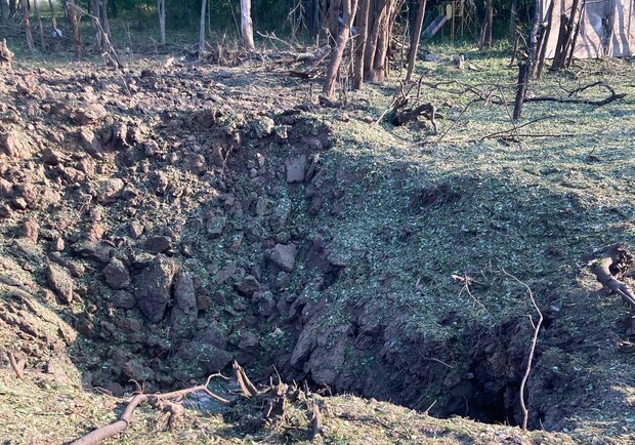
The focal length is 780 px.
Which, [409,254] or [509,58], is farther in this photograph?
[509,58]

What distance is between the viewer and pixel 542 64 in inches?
478

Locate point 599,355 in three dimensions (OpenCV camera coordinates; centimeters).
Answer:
(172, 81, 477)

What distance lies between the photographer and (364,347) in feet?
18.9

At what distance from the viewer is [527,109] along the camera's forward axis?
1020 centimetres

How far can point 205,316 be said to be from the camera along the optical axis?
21.9 ft

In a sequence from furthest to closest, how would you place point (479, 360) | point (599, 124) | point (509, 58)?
point (509, 58), point (599, 124), point (479, 360)

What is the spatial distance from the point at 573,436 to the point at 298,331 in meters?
2.90

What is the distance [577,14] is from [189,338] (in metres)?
9.79

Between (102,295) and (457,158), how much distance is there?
11.8 ft

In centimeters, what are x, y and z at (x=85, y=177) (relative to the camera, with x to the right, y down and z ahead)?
(-218, -42, 736)

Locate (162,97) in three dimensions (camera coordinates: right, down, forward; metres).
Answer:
(-1.70, -1.36, 8.57)

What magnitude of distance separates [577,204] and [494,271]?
101cm

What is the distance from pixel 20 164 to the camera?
717 cm

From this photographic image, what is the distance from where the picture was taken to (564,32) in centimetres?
1289

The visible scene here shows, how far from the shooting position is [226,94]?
9227mm

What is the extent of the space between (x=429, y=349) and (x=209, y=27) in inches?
442

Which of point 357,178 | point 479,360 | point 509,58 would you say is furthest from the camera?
point 509,58

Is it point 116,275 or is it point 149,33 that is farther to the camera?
point 149,33

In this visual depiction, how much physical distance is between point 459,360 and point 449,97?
5853 millimetres

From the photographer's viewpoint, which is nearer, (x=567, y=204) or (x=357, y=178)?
(x=567, y=204)

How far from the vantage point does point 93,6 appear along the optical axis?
13.6m

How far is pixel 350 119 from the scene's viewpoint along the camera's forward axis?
8.64 metres
